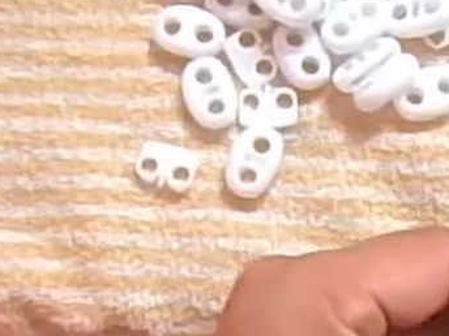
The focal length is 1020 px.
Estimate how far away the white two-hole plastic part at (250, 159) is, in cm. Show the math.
Edge pixels: (254, 126), (254, 201)
Actual size ≈ 2.3 cm
Size in the image = 201 − 126 = 75 px
Distance from the camera = focal length × actual size / size in the image = 1020 × 2.3 / 75 = 31.3 cm
